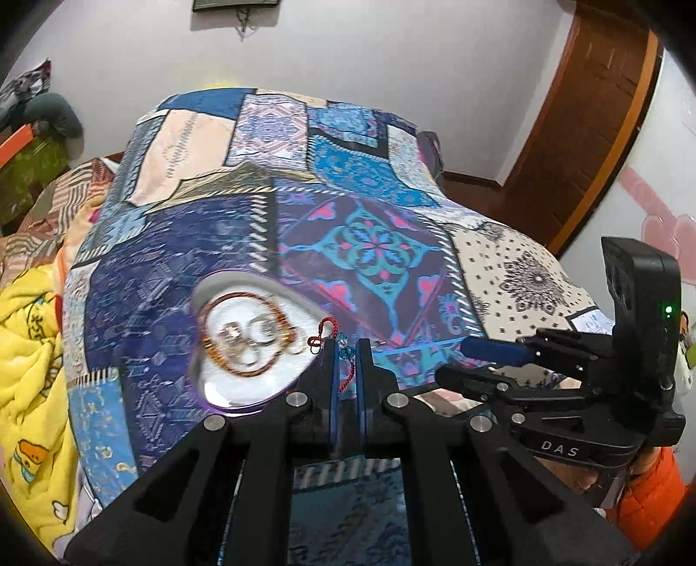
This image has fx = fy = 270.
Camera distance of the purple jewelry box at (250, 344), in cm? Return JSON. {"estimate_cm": 15.9}
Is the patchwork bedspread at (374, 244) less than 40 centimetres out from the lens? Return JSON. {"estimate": true}
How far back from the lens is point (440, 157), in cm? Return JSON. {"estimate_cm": 142.2}
